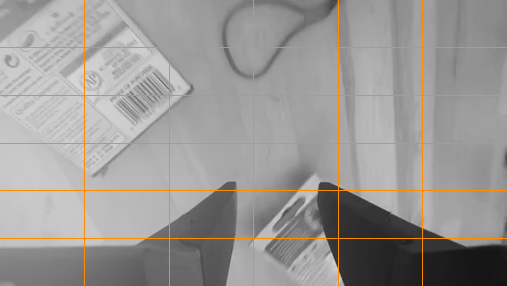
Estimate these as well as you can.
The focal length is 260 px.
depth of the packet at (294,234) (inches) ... 7.8
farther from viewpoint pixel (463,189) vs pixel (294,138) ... pixel (463,189)
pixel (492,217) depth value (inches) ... 13.2
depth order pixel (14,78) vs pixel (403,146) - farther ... pixel (403,146)
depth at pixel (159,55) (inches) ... 5.1
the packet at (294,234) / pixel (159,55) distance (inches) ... 6.1
